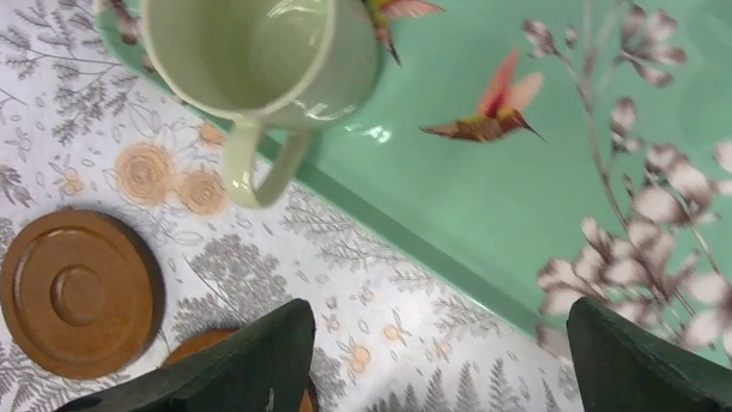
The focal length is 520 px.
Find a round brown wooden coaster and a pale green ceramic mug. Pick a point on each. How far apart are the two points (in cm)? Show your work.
Round brown wooden coaster: at (80, 270), depth ~ 33.0 cm
Pale green ceramic mug: at (256, 26), depth ~ 30.1 cm
Offset in the image plane ~ 19.0 cm
Depth offset = 33.0 - 30.1 = 2.9 cm
Straight-line distance = sqrt(offset in the image plane**2 + depth offset**2) = sqrt(19.0**2 + 2.9**2) = 19.2 cm
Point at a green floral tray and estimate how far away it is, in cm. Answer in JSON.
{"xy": [570, 156], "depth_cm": 29.0}
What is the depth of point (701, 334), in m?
0.291
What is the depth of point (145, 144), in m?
0.325
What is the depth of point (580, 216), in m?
0.292
